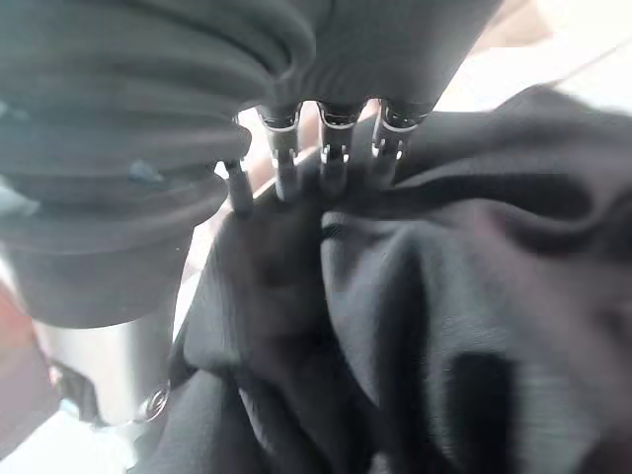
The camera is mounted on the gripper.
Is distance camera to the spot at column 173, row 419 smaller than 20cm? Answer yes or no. Yes
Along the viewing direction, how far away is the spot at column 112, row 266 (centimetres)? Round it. Somewhere near 6cm.
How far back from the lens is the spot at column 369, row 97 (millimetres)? 80mm.
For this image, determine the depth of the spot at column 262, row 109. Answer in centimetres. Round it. It's about 10cm away.
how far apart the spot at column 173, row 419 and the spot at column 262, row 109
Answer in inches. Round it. Estimated: 4in.
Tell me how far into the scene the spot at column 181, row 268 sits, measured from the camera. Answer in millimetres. The spot at column 181, row 268 sits about 74mm away.
